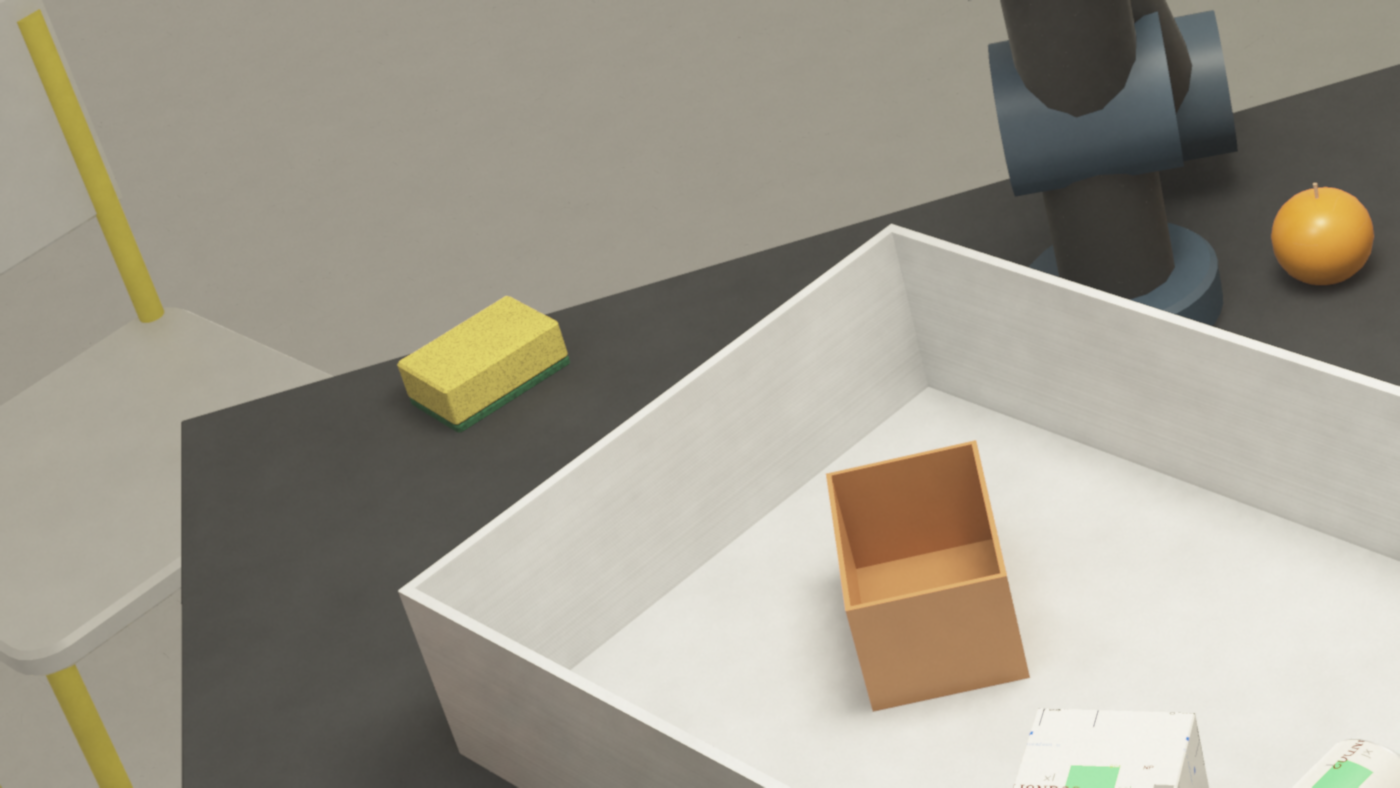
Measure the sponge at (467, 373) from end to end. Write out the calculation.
Real span ≈ 11.0 cm
Endpoints: (415, 406), (554, 320)
Span in pixels = √((554 - 415)² + (406 - 320)²) = 163 px
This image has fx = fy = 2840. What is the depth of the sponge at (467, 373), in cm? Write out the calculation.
Distance from the camera = focal length · real span / span in pixels = 2840 · 11.0 / 163 = 191.7 cm
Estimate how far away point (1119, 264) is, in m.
1.74
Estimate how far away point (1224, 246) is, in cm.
184.6
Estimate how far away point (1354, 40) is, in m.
3.78
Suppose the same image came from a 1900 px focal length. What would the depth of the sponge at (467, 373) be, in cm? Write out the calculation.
Distance from the camera = focal length · real span / span in pixels = 1900 · 11.0 / 163 = 128.2 cm
